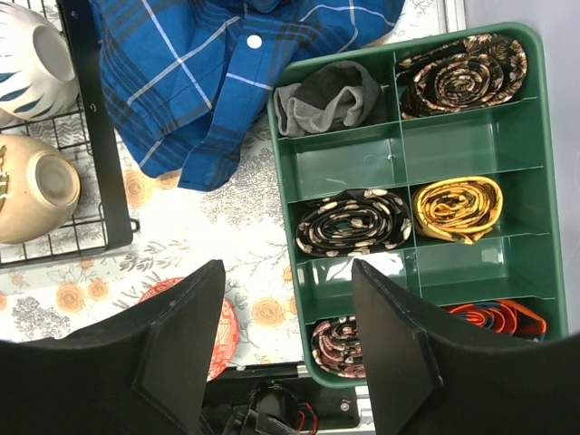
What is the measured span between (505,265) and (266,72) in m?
0.323

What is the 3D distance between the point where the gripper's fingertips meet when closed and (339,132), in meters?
0.218

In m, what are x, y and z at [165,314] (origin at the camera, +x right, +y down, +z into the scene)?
(-0.031, 0.023, 0.087)

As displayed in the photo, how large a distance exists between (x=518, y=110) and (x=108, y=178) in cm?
41.5

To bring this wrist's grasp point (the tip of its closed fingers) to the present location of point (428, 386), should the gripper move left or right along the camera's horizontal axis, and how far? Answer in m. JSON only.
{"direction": "right", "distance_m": 0.027}

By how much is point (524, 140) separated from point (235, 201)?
30.0 centimetres

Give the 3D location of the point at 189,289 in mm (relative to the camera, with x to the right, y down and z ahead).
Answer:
(-30, 20, 105)

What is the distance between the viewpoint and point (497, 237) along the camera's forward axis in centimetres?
32.6

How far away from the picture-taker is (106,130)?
15.29 inches

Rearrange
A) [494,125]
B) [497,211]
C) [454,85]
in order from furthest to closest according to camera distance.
1. [494,125]
2. [454,85]
3. [497,211]

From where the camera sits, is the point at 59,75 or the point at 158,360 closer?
the point at 158,360

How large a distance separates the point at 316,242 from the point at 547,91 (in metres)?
0.238

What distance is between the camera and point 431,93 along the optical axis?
336mm

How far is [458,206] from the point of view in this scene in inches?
13.83

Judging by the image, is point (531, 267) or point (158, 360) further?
point (531, 267)

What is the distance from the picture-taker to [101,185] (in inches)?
14.46

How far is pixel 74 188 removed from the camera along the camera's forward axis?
1.269ft

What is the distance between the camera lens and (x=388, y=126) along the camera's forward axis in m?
0.343

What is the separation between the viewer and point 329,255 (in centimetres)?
34.1

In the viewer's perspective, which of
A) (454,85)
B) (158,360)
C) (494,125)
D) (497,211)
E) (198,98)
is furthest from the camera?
(494,125)

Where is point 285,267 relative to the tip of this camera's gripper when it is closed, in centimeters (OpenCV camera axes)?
(-0.4, 3.5, 27.1)

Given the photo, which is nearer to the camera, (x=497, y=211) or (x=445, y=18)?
(x=497, y=211)

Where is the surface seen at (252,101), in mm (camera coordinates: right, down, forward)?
(-32, -103, 303)

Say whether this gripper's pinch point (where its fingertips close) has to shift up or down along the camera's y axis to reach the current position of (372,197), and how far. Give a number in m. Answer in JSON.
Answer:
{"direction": "up", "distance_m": 0.042}

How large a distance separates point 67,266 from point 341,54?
16.24 inches

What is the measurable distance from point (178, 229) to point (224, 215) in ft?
0.195

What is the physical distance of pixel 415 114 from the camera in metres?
0.360
